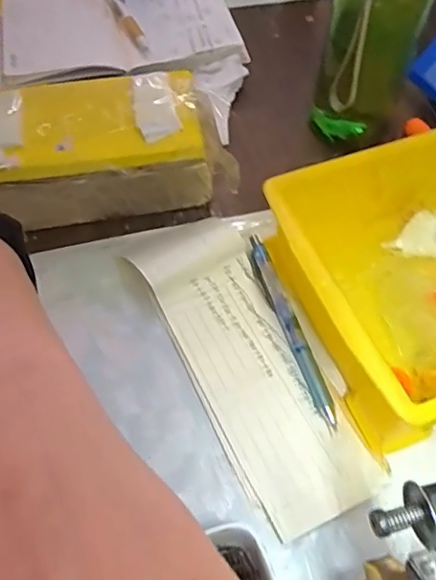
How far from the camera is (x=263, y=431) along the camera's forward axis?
1.184ft

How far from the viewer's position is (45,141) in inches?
14.64

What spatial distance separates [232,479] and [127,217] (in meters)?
0.213

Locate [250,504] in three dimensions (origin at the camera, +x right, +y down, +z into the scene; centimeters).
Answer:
(1.9, 12.4, 34.0)

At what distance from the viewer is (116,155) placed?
0.373 metres

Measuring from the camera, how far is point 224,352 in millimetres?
389

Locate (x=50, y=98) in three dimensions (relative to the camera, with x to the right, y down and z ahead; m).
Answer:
(-0.117, -0.134, 0.391)

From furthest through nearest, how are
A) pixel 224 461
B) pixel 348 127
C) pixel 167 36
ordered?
pixel 167 36 > pixel 348 127 > pixel 224 461

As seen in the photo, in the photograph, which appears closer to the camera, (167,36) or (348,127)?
(348,127)

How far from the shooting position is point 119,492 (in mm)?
155

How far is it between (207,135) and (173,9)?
29.2 cm

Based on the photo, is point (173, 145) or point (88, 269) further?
point (88, 269)

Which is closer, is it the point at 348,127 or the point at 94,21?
the point at 348,127

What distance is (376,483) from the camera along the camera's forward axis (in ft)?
1.130

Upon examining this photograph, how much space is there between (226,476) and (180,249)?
15.5 centimetres

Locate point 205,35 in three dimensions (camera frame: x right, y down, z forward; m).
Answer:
(-0.012, -0.254, 0.563)

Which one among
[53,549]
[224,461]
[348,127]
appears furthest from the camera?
[348,127]

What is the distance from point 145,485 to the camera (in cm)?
16.1

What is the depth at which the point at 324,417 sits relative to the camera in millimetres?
365

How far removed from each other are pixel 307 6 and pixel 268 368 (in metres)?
0.443

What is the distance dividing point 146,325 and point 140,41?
12.18 inches

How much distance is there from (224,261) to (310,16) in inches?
13.78

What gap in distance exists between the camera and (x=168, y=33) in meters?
0.564
